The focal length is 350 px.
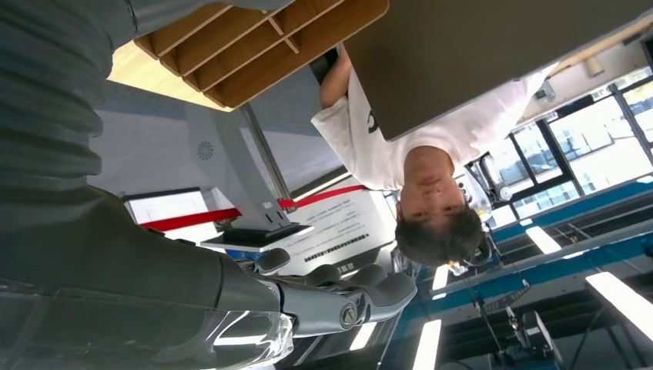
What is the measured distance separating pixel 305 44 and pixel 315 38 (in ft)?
0.04

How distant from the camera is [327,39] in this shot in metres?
0.32

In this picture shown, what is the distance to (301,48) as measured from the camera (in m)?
0.33

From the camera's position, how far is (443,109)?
0.32 m

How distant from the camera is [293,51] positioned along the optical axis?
1.099ft

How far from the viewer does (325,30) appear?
0.32m

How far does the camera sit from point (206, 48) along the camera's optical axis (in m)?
0.31

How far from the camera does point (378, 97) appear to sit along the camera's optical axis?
0.35 m

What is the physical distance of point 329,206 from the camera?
842.3cm

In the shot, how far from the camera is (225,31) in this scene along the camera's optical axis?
301mm

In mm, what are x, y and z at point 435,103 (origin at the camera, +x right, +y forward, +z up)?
(103, 323, 77)

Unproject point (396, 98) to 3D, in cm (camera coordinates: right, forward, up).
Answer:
(7.0, 34.0, 8.6)

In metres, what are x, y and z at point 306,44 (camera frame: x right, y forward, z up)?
(-0.019, 0.327, 0.135)
